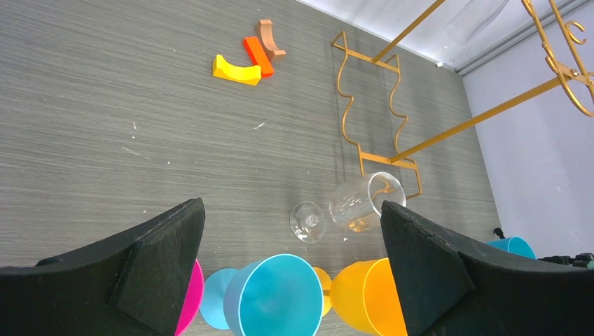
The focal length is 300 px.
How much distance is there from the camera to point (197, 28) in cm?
50.7

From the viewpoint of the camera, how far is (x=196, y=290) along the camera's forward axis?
235 millimetres

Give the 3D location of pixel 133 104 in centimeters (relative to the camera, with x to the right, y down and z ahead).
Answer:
(-22.6, -8.9, 41.5)

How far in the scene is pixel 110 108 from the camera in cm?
39.8

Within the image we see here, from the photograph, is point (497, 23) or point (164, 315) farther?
point (497, 23)

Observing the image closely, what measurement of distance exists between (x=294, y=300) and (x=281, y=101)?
0.350 meters

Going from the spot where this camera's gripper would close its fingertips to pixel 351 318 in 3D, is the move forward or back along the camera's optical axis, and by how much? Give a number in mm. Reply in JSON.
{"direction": "forward", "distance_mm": 179}

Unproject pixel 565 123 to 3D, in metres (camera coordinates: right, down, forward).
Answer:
(0.644, -0.109, 0.716)

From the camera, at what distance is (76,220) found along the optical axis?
1.125 feet

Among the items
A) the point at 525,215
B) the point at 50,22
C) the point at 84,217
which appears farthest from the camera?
the point at 525,215

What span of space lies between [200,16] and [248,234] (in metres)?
0.379

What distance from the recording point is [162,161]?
41.1cm

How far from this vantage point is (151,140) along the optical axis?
16.22 inches

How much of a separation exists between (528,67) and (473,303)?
0.976 metres

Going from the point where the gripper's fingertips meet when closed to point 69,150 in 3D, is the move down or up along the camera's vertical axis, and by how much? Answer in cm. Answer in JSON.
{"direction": "up", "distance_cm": 4.0}

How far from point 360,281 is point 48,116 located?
1.351ft

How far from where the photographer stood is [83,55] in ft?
1.319

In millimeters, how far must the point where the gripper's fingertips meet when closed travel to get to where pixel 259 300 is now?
239

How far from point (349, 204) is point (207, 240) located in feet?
0.643

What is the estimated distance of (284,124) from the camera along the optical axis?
53.3 centimetres

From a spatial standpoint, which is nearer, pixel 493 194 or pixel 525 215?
pixel 525 215

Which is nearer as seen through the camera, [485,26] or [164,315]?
[164,315]

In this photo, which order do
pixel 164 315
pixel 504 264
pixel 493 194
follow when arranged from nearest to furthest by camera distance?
1. pixel 504 264
2. pixel 164 315
3. pixel 493 194

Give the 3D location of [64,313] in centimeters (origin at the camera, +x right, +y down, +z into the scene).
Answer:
(-4.7, 2.9, 6.1)

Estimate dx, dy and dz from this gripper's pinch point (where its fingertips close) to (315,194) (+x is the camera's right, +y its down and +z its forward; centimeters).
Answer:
(3.5, 2.5, 37.0)

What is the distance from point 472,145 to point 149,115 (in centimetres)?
81.4

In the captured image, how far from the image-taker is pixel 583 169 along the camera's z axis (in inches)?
26.79
